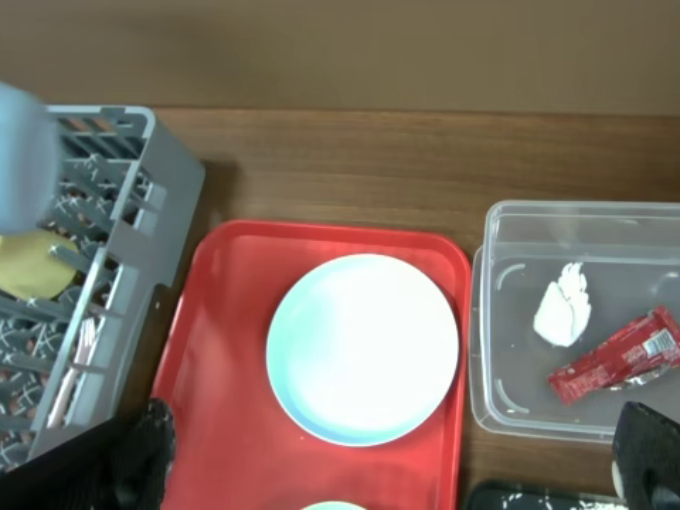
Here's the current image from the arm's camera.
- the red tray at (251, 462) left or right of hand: left
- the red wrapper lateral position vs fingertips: 23 cm right
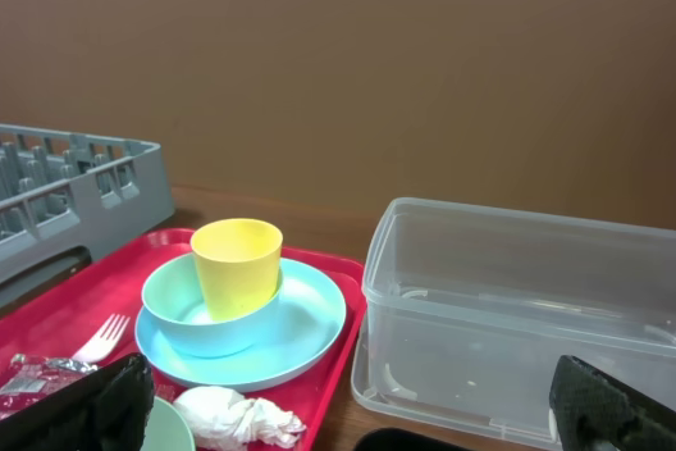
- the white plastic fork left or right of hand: left
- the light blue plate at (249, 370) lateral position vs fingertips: 8 cm left
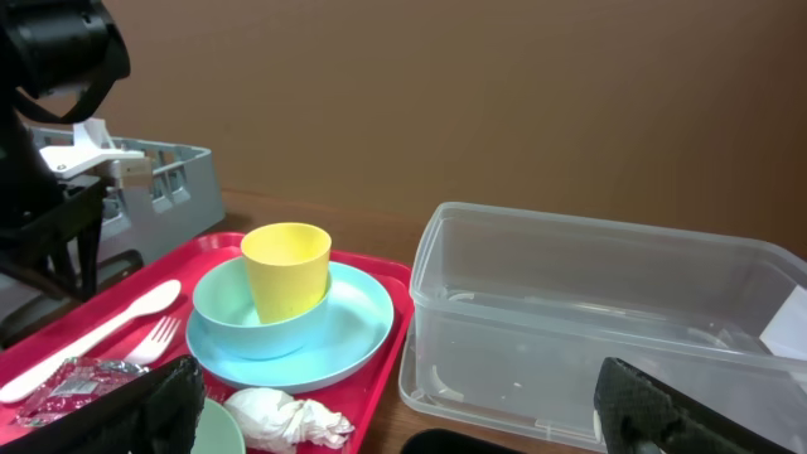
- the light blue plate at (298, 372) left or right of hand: left
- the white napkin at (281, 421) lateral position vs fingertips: 8 cm left
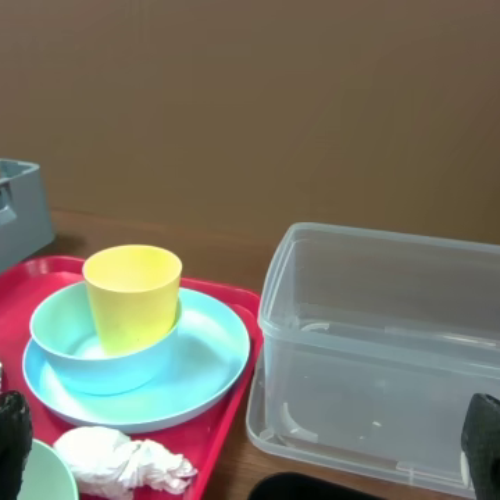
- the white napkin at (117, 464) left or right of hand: left
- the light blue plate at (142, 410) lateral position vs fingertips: 8 cm left
